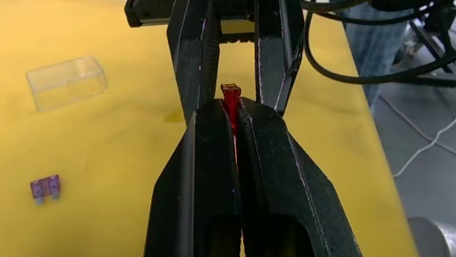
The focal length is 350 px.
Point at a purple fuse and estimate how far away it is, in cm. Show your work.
Pixel: (44, 188)
Edge pixels: (32, 194), (60, 186)
Size in the image = sqrt((60 - 32)^2 + (194 - 186)^2) = 29 px
Physical size: about 1.8 cm
Depth = focal length * physical size / size in the image = 350 * 1.8 / 29 = 21.7 cm
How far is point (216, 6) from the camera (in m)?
0.151
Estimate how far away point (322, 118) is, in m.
0.296
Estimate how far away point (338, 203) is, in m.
0.063
